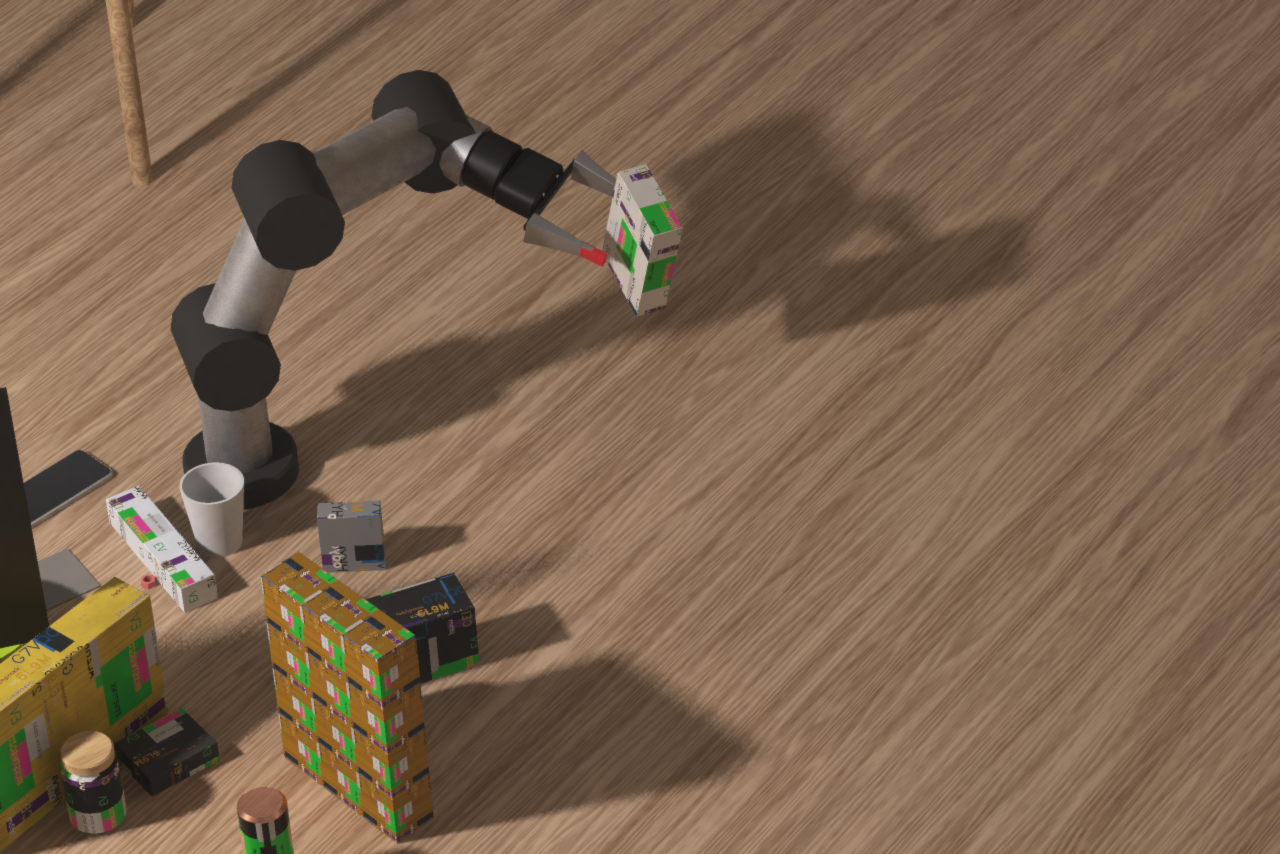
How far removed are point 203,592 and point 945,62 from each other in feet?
4.632

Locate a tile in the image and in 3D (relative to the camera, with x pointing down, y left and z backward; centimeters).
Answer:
(64, 579), at (17.9, 67.4, -455.1)

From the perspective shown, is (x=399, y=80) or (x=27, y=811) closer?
(x=27, y=811)

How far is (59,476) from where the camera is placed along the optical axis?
15.380 ft

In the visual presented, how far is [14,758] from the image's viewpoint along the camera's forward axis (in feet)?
13.681

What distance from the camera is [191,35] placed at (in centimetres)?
543.2

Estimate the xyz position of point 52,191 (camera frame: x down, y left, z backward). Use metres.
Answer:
(-0.313, 0.780, -5.156)

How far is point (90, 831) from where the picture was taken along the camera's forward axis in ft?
13.848

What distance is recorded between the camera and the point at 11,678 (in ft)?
13.639

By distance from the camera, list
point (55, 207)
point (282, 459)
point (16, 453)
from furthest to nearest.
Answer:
1. point (55, 207)
2. point (282, 459)
3. point (16, 453)

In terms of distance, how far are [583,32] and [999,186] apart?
0.675 m

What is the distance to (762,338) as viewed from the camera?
485.9 cm

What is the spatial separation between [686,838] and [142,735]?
0.621m

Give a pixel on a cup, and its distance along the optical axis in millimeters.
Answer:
(215, 507), 4513 millimeters

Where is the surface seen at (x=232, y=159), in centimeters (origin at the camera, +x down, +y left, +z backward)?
(-35.8, 54.5, -519.8)

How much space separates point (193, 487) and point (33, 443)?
0.289 m

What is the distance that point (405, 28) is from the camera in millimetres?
5427

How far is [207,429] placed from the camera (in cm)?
461.1

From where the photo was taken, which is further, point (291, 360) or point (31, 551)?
point (291, 360)
